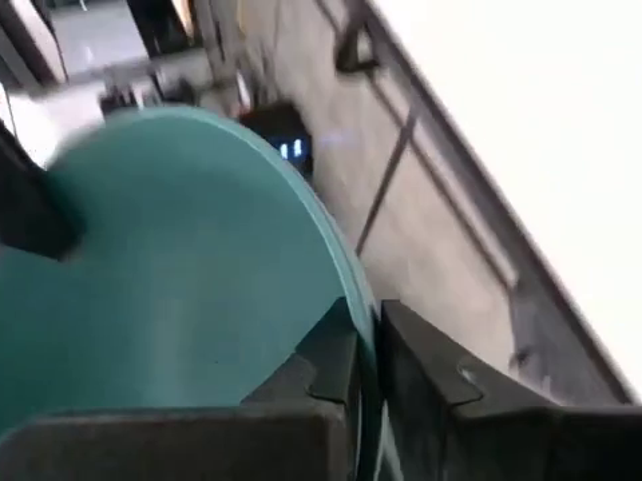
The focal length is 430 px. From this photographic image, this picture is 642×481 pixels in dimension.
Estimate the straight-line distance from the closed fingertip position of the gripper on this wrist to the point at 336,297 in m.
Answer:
0.01

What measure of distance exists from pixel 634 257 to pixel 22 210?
38.3cm

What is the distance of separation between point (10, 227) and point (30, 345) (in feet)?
0.14

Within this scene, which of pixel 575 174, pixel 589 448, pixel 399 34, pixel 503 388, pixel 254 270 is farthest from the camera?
pixel 399 34

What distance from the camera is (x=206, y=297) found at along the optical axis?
0.15m

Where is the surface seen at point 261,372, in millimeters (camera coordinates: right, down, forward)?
(-19, 41, 135)

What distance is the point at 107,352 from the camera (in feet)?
0.53

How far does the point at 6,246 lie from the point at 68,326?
0.118 feet

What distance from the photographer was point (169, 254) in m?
0.15

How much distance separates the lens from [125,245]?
16.1 centimetres

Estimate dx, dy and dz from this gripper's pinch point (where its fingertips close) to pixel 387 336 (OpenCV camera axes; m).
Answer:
(0.001, 0.000, -0.022)

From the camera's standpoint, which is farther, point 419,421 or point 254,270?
point 254,270

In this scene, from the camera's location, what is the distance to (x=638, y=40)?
0.869 feet

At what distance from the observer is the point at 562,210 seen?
1.208 feet

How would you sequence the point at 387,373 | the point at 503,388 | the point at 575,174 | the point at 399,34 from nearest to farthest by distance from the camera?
the point at 503,388 → the point at 387,373 → the point at 575,174 → the point at 399,34

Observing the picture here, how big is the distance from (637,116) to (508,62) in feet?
0.41

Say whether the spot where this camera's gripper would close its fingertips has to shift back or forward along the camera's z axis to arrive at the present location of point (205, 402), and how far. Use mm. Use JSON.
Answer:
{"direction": "forward", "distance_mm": 37}

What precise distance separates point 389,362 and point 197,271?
3.50 inches

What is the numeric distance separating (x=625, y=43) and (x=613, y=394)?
0.823 feet

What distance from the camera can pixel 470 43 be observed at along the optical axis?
1.345 feet

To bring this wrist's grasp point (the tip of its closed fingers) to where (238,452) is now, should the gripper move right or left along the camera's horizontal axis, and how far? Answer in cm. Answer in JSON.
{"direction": "left", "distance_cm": 1.9}

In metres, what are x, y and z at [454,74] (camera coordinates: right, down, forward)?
(0.138, -0.172, 0.444)

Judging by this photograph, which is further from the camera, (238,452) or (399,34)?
(399,34)

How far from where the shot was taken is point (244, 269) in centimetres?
14.0

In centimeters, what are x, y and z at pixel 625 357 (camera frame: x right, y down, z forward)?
(25.6, 9.9, 35.5)

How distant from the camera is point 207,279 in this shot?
15.0 centimetres

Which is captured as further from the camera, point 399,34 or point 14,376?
point 399,34
